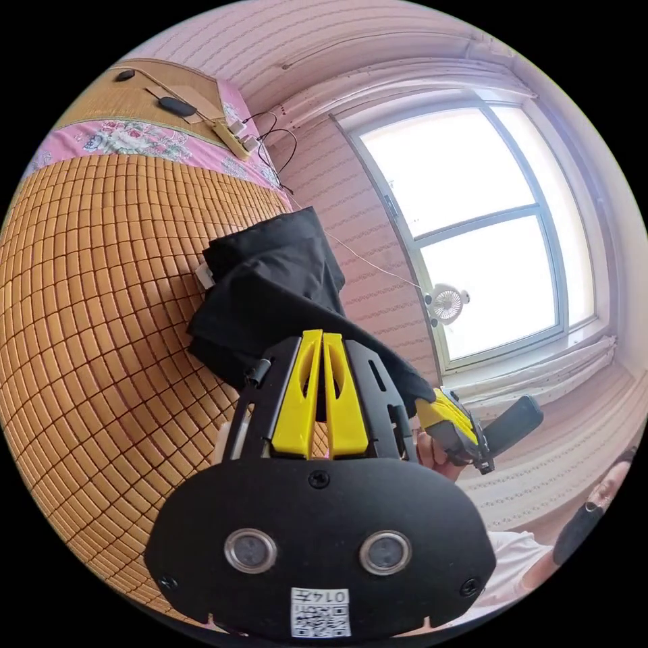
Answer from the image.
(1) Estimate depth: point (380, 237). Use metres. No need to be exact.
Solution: 1.04m
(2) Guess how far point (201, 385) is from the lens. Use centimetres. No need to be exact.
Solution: 24cm
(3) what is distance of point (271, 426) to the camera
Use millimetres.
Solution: 64mm
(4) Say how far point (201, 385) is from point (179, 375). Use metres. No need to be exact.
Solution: 0.04m
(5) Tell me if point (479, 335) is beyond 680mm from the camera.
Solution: Yep
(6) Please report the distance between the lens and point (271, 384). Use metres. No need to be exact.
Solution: 0.08m
